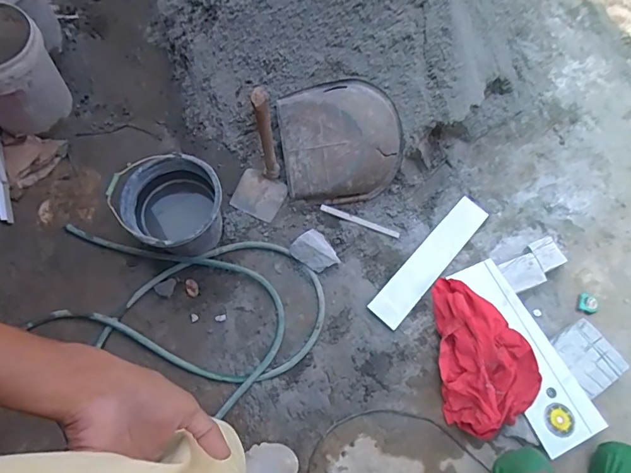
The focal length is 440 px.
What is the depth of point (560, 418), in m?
1.291
